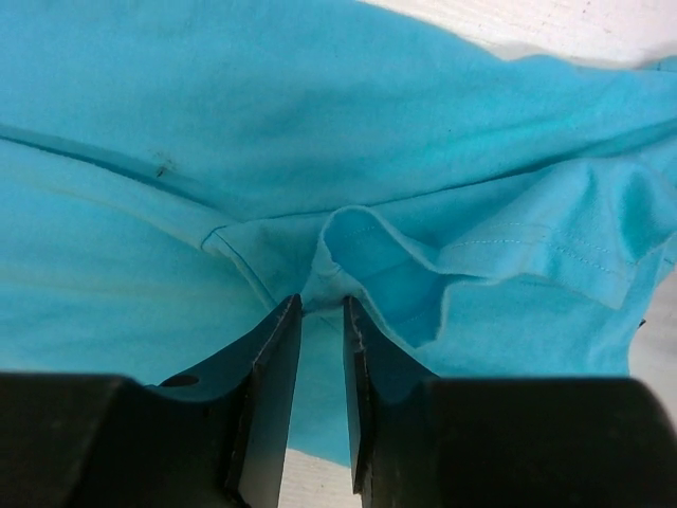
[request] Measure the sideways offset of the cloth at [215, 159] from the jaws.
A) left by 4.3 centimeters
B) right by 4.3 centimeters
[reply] A
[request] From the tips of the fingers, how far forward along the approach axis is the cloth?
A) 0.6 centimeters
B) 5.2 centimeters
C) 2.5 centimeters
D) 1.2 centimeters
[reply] B
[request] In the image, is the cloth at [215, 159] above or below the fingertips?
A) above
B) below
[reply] A
